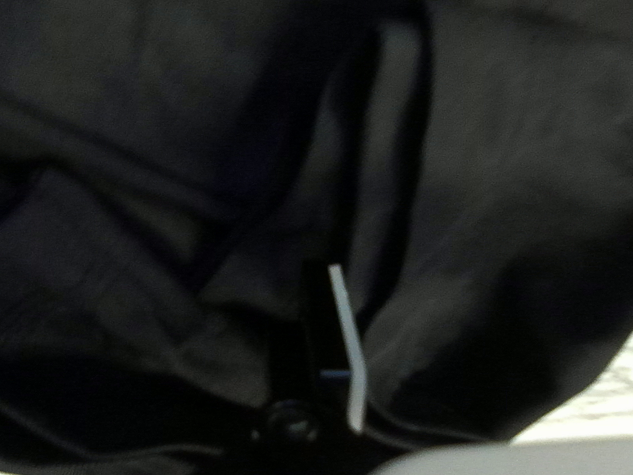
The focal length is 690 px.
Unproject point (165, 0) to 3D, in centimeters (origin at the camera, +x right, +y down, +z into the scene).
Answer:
(-2.5, -3.9, 11.9)

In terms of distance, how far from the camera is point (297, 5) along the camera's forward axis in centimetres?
12.8

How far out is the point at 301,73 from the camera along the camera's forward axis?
13.6cm

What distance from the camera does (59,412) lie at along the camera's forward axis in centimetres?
16.1

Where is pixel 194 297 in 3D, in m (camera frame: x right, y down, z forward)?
(-0.028, 0.013, 0.157)

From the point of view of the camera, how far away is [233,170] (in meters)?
0.144

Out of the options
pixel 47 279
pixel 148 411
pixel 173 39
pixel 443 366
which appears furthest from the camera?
pixel 443 366

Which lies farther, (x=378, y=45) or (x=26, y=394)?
(x=26, y=394)

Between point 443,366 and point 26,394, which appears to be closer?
point 26,394

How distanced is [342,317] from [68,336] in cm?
7.0

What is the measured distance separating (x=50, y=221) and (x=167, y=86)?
36 millimetres

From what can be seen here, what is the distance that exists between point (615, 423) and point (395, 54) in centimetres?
28.4

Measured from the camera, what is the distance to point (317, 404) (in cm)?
11.0

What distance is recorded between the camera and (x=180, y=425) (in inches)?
6.68

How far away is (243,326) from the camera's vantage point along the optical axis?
6.54 inches

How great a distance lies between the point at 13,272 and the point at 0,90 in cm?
4.3

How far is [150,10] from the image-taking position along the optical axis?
0.390ft
